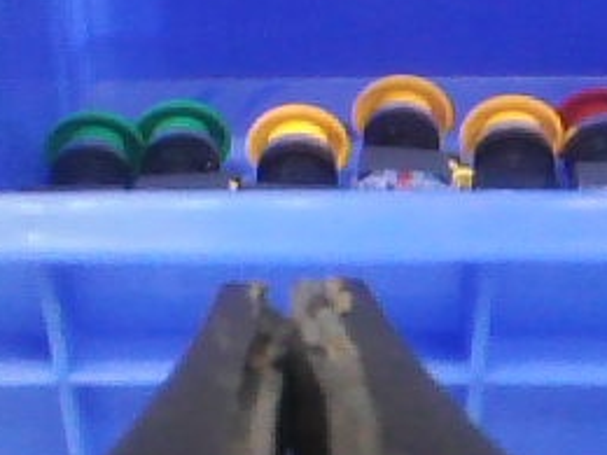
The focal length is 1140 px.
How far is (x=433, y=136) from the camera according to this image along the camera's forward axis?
0.401 metres

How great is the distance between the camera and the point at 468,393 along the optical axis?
0.181 metres

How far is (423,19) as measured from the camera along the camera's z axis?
0.484m

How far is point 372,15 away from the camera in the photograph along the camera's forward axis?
1.584ft

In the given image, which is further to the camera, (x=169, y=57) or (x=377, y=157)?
(x=169, y=57)

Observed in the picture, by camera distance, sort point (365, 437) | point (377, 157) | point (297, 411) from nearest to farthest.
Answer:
point (365, 437), point (297, 411), point (377, 157)

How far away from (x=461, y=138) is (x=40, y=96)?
0.528ft

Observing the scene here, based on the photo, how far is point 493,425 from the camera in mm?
188

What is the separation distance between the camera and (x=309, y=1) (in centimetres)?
47.9

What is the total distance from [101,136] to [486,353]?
0.262 metres

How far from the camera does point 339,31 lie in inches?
19.19

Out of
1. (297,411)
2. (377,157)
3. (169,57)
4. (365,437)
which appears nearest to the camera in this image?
(365,437)

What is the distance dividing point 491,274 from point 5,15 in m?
0.264

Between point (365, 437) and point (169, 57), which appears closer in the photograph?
point (365, 437)

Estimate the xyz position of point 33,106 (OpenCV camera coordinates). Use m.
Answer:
(-0.100, -0.045, 0.423)

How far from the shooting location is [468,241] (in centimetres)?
16.0

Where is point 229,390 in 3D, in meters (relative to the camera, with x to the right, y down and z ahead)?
(-0.006, 0.013, 0.096)

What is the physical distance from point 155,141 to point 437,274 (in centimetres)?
25.7

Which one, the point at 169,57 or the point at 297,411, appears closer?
the point at 297,411

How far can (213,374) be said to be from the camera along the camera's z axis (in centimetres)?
10.0

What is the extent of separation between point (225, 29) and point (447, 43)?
96 millimetres

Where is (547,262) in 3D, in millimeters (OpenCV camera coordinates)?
(34, 5, 161)

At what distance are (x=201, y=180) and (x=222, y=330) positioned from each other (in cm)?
29.4
